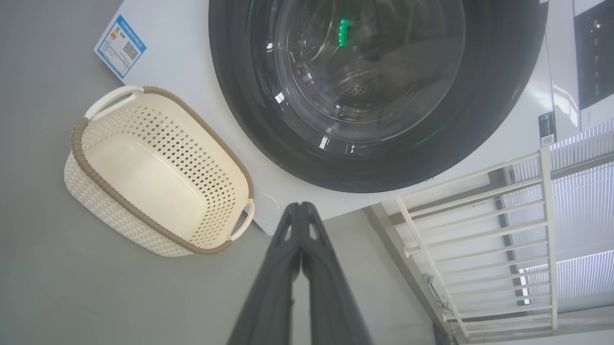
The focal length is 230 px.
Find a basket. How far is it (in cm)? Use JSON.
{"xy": [156, 176], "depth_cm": 47.2}
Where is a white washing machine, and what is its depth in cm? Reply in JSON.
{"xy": [367, 97], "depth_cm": 41.8}
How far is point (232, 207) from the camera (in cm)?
48.7
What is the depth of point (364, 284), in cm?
107.8
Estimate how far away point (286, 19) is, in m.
0.360
